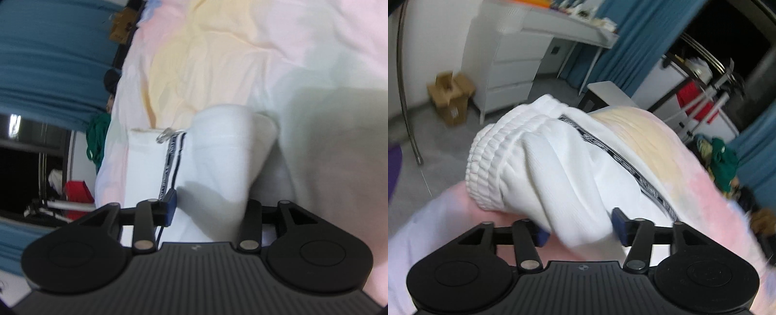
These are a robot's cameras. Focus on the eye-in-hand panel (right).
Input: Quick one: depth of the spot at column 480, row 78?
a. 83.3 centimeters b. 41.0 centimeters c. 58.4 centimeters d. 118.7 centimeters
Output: a
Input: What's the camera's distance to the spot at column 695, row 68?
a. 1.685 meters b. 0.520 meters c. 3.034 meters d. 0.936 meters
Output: a
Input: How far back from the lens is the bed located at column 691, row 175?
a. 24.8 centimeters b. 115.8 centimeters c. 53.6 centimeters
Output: c
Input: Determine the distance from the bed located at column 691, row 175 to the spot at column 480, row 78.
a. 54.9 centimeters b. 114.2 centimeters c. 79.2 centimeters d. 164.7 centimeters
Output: b
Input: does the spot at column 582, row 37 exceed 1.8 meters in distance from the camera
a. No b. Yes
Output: a
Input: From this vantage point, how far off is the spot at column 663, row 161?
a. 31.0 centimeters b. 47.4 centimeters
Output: b
